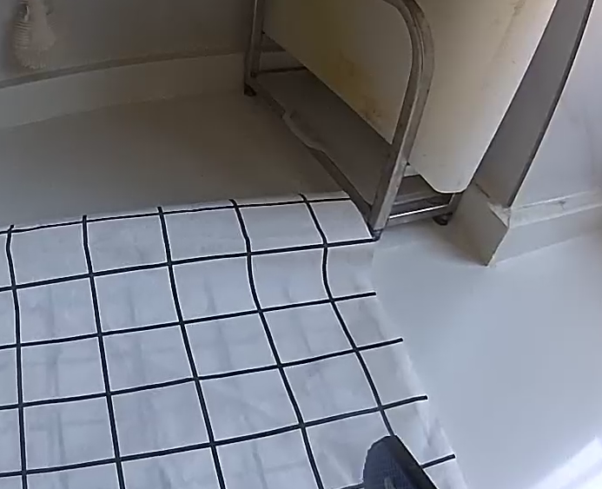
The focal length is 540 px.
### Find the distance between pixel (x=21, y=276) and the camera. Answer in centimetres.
28 centimetres

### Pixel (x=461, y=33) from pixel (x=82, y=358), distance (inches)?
11 inches

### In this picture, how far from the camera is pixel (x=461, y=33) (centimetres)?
28 centimetres

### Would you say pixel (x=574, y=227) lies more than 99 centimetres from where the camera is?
Nope

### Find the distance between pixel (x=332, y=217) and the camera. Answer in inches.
13 inches

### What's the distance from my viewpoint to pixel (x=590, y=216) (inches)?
17 inches

